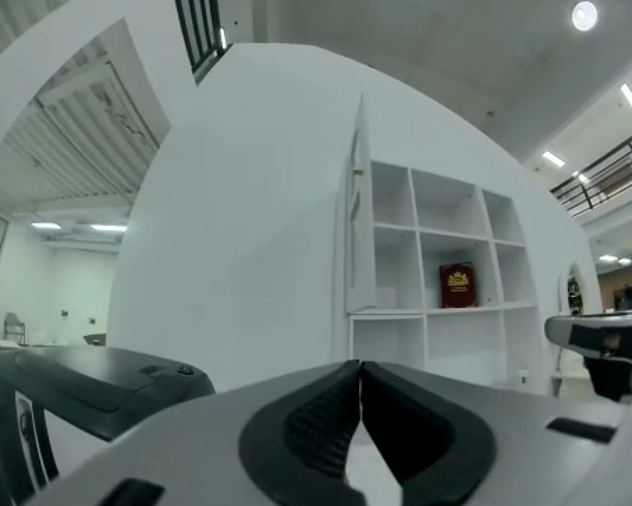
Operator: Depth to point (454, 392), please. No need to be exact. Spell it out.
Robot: six centimetres
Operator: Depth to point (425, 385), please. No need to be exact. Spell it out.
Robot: seven centimetres
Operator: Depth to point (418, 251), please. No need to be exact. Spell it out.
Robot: seventy-four centimetres
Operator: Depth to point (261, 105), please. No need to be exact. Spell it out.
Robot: one hundred thirty-four centimetres
